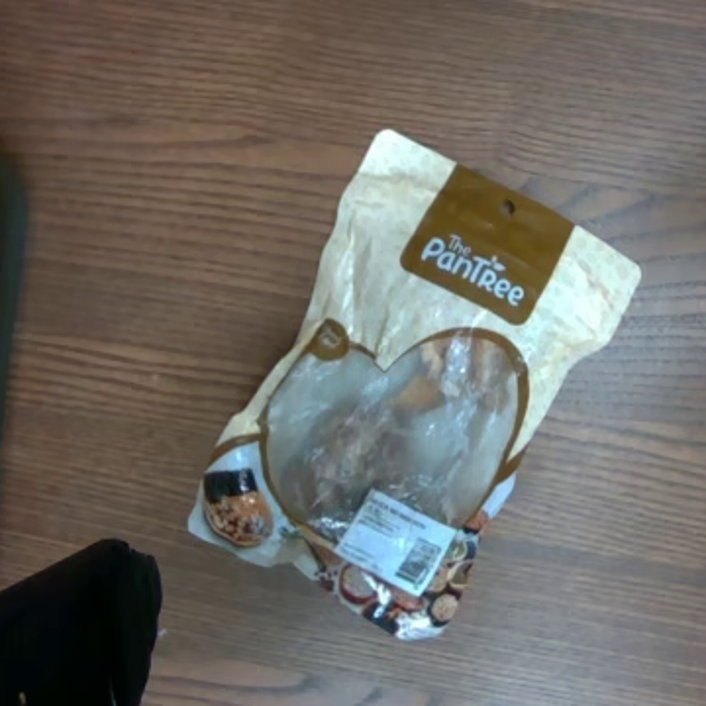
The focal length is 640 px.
**Which horizontal direction should the packet near (x=473, y=293) be moved so that it is in the centre of the image, not off to one side?**
left

**If the robot picked up the packet near (x=473, y=293), which way would it have to carry it in the image to reach the white barcode label near (x=395, y=542), down or up?**
down

**In the camera image, which side of the gripper is the white barcode label near (x=395, y=542) on: left or right?**
left

